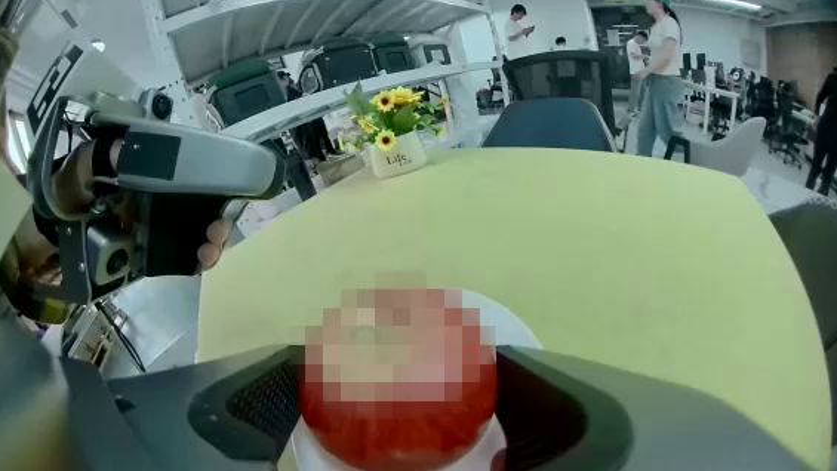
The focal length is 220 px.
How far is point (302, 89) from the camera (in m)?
0.823
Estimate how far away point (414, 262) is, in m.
0.214
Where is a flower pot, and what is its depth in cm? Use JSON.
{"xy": [406, 157], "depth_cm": 43.4}
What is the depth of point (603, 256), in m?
0.143
